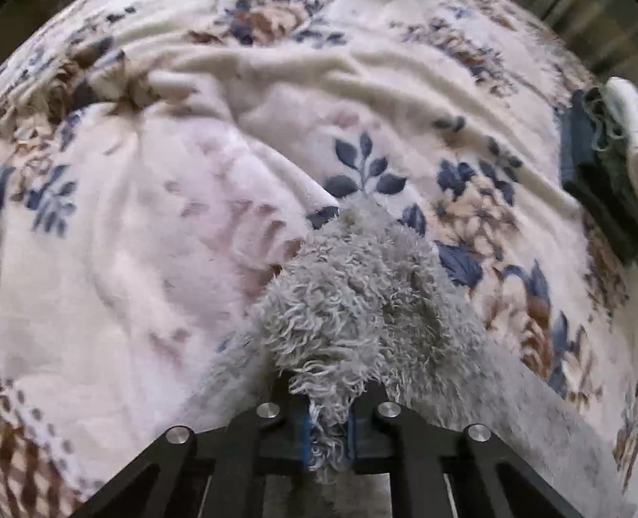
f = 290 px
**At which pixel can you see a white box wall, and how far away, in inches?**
Not in this picture.

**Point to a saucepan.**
Saucepan not found.

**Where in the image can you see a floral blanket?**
(154,190)

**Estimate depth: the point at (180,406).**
Roughly 5.6 inches.

